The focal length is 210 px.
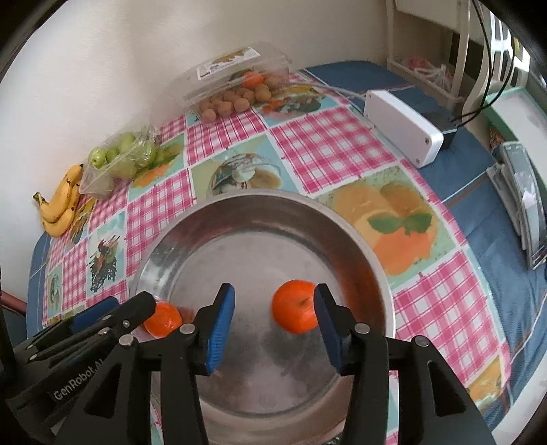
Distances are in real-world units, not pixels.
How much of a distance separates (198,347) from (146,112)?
1.539ft

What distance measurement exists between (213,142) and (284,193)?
6.86 inches

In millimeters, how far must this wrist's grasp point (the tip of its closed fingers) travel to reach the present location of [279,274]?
58

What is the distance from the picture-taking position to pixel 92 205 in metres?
0.326

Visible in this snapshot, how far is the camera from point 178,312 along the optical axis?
17.9 centimetres

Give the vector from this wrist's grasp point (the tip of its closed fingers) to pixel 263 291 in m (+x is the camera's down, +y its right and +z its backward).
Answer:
(0.014, -0.009, -0.054)

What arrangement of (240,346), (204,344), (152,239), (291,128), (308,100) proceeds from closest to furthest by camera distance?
(204,344), (240,346), (152,239), (291,128), (308,100)

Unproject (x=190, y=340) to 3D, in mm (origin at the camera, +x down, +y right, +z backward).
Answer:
(40, -31, -68)

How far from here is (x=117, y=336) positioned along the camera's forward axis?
8.9 centimetres

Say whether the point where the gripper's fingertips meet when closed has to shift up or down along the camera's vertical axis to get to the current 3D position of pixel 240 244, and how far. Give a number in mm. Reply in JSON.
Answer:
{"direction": "up", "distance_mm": 28}

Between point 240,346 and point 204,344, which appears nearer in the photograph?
point 204,344

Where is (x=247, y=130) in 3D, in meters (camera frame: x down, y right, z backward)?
(-0.151, -0.037, -0.276)

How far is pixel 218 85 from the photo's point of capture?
241 mm

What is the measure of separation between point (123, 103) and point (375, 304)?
0.527 meters

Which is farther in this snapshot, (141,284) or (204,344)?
(141,284)

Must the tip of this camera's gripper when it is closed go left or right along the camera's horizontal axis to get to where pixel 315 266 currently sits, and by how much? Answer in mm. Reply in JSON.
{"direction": "right", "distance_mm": 37}

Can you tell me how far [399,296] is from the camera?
152mm

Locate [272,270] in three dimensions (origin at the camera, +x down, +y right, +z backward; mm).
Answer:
(32, 0, -189)

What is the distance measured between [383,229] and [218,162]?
0.216 m

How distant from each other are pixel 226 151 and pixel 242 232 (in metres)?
0.132

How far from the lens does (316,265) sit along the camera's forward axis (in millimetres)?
179

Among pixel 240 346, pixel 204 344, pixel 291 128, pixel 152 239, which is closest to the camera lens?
pixel 204 344

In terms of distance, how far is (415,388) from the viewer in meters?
0.043

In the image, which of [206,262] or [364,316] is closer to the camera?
[364,316]

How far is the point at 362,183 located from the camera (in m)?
0.205

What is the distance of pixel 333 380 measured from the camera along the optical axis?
0.136m

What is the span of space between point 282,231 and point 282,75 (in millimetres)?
257
